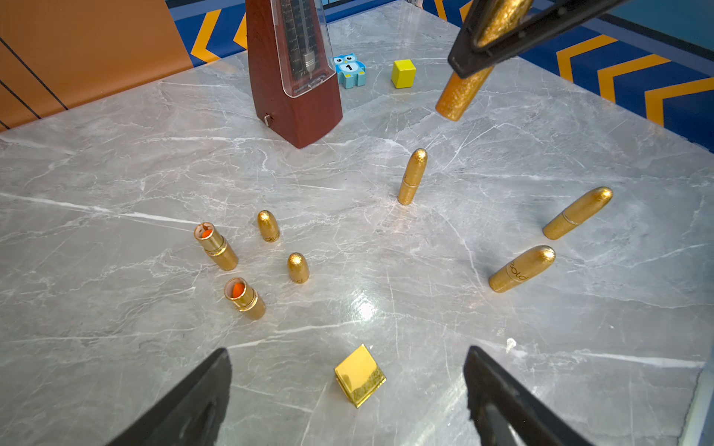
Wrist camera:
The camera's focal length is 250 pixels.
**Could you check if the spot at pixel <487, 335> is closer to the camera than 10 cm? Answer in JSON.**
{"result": false}

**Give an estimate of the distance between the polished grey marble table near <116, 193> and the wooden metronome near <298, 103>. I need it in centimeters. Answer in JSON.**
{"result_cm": 24}

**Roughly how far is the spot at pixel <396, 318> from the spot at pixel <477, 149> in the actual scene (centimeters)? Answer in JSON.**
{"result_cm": 26}

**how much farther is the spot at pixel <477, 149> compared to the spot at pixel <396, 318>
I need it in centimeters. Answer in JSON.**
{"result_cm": 12}

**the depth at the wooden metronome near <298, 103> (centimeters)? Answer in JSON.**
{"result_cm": 30}

